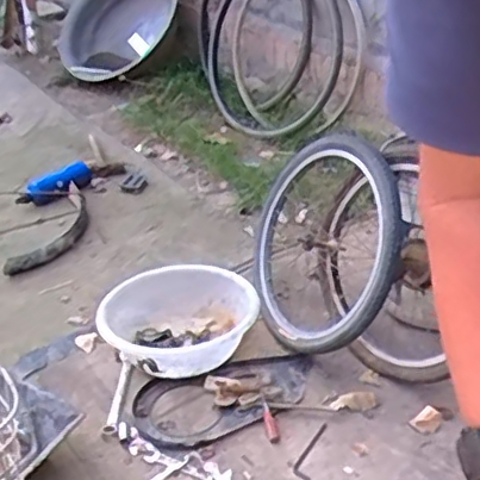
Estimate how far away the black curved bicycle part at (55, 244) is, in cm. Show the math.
Endpoints: (83, 195), (7, 276)
True size ~ 29.5 cm
Size in the image = sqrt((83 - 7)**2 + (276 - 195)**2) = 111 px
Focal length ~ 710 px
Distance = focal length * true size / size in the image = 710 * 29.5 / 111 = 188.7 cm
